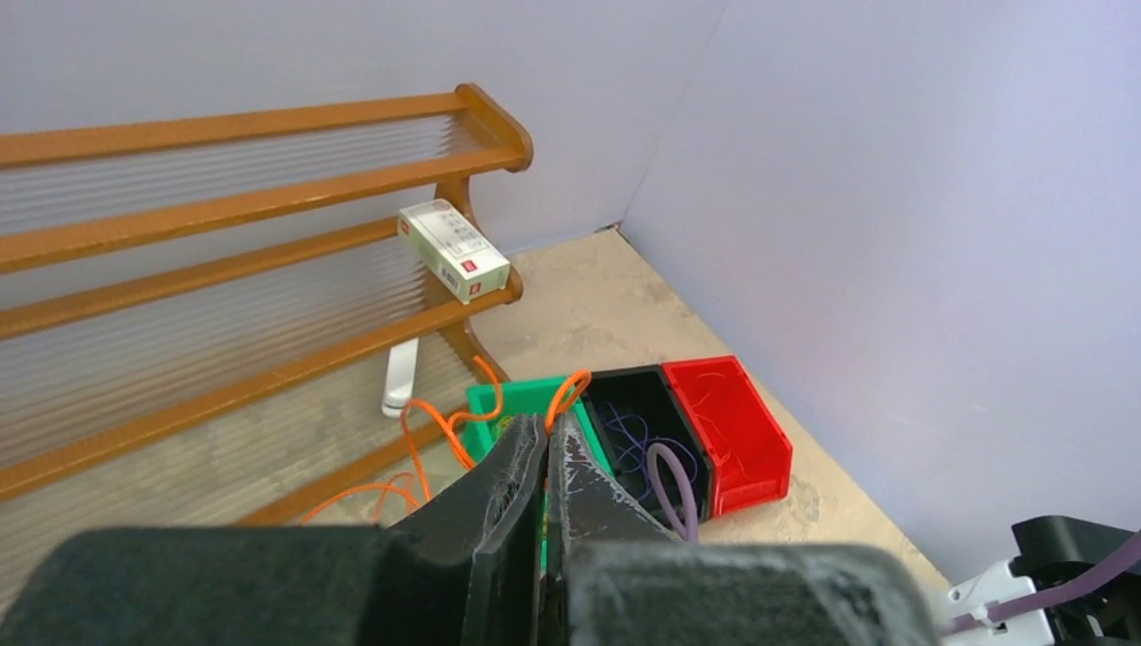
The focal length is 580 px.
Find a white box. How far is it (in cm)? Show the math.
Location: (468, 265)
Edge pixels: (411, 207), (493, 290)
Span in pixels = √((493 − 411)² + (290 − 207)²) = 117 px
Real span ≈ 11.9 cm
Depth = focal length × real span ÷ span in pixels = 580 × 11.9 ÷ 117 = 59.0 cm
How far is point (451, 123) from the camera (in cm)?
55.4
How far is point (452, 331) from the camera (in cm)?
69.9
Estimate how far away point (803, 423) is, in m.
0.861
